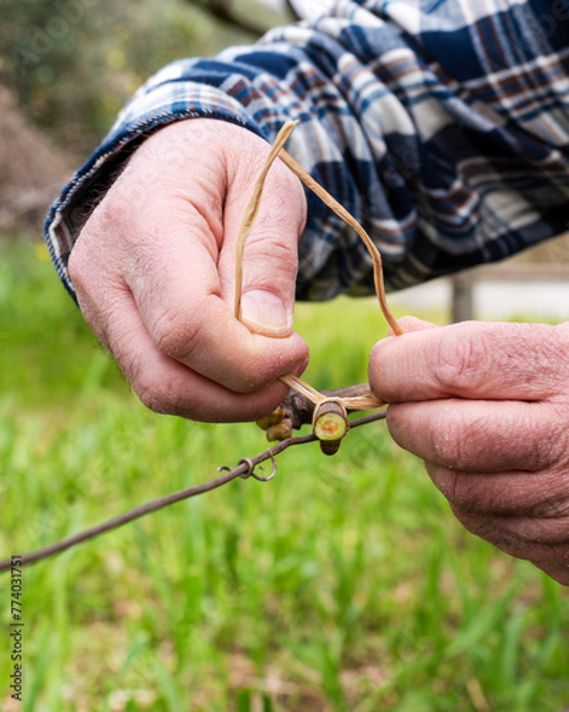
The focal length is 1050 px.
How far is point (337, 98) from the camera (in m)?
2.130
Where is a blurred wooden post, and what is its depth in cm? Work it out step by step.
Location: (463, 296)
Opposite edges: (461, 321), (467, 269)
Size in the image = √((467 - 461)² + (321 - 269)²) = 52 px
Actual size ≈ 18.0 cm
Distance from the camera = focal length × actual size / size in the image = 1050 × 18.0 / 52 = 363.5 cm
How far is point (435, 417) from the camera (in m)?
1.453
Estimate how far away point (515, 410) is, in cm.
142.9
